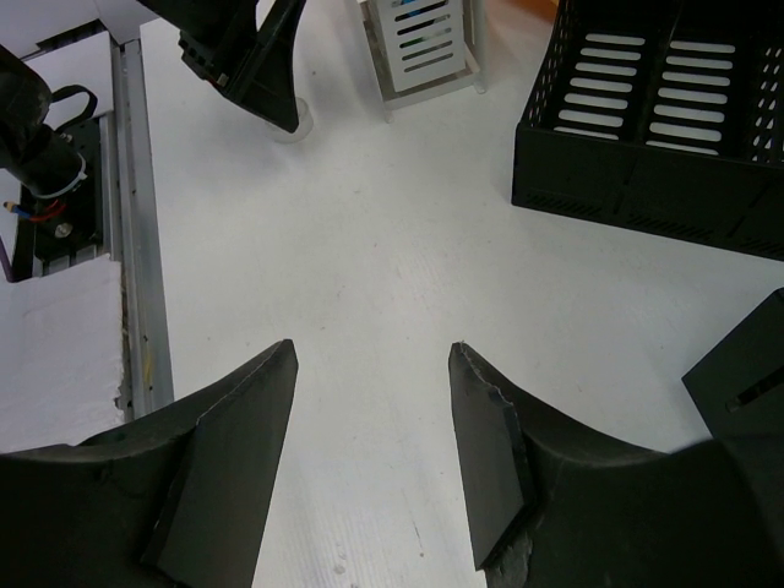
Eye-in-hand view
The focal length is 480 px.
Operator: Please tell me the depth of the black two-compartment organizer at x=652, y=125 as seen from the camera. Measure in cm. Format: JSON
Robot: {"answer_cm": 43.9}
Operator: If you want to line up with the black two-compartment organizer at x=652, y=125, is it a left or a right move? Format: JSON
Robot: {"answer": "right"}
